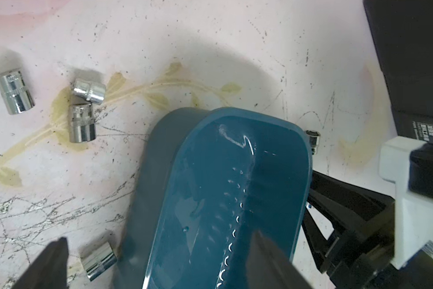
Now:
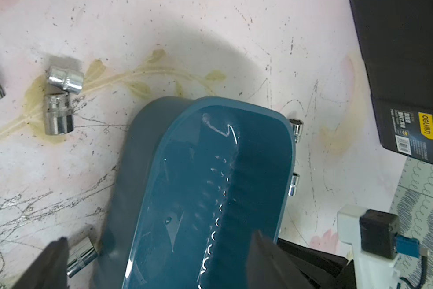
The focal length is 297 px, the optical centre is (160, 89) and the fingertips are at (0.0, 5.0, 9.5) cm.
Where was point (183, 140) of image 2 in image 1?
[200, 151]
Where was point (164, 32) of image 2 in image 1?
[181, 46]
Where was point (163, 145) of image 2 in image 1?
[180, 155]
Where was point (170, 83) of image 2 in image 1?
[186, 95]
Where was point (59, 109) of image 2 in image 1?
[82, 118]
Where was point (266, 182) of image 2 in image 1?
[282, 195]
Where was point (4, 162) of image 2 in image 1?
[31, 168]
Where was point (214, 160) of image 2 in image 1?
[230, 171]
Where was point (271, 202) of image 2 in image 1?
[288, 215]
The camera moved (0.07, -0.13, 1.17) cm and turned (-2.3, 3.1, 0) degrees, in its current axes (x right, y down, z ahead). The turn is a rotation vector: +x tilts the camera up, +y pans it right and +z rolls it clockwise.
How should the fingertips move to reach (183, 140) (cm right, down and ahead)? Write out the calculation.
Match in image 1: (200, 151)
Lens distortion: small
Corrected for the turn = (200, 151) rotated by (2.3, -3.1, 0) degrees = (184, 138)
Shift in y = 138 - 140 = -2 px, too small to triangulate
Depth by eye ≈ 28.7 cm
Right of the camera ≈ 2.3 cm
Down from the camera ≈ 4.6 cm
Offset = (right, down, depth) - fingertips = (2.3, 4.6, 28.7) - (0.0, 5.0, 9.5) = (2.3, -0.4, 19.2) cm
Would closing now pinch that exact spot? no
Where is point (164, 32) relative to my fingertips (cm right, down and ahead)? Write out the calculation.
Match in image 1: (181, 46)
Lens distortion: small
Corrected for the turn = (181, 46) rotated by (2.3, -3.1, 0) degrees = (165, 34)
Shift in y = 34 - 32 = 2 px, too small to triangulate
Depth by eye ≈ 25.9 cm
Right of the camera ≈ 0.4 cm
Down from the camera ≈ -4.6 cm
Offset = (right, down, depth) - fingertips = (0.4, -4.6, 25.9) - (0.0, 5.0, 9.5) = (0.4, -9.6, 16.4) cm
Would closing now pinch that exact spot? no
